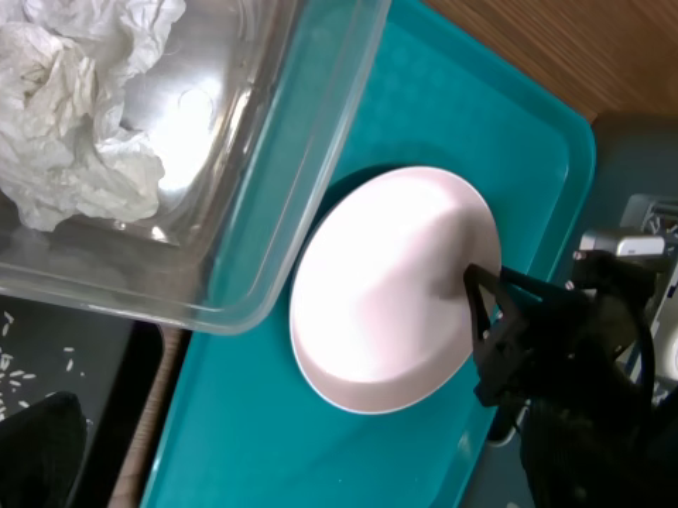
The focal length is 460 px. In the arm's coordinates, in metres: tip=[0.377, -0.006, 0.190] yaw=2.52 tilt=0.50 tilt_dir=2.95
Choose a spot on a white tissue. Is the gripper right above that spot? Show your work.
White tissue: at (36, 58)
Spot straight below the gripper: (153, 235)
Offset right in the image ≈ -0.047 m
Offset up in the image ≈ 0.084 m
Image right, in the arm's axes = (cos(yaw), sin(yaw)) = (cos(2.52), sin(2.52)) = (-0.813, 0.582)
Image up, in the arm's axes = (-sin(yaw), cos(yaw)) = (-0.582, -0.813)
Move = offset right × image right + offset up × image up = -0.047 × (-0.813, 0.582) + 0.084 × (-0.582, -0.813) = (-0.011, -0.096) m
New position = tip + move = (0.377, -0.006) + (-0.011, -0.096) = (0.366, -0.102) m
Distance to move = √((-0.011)² + (-0.096)²) = 0.097 m
Lined up (within 0.02 m)? 0.097 ≥ 0.02, so no
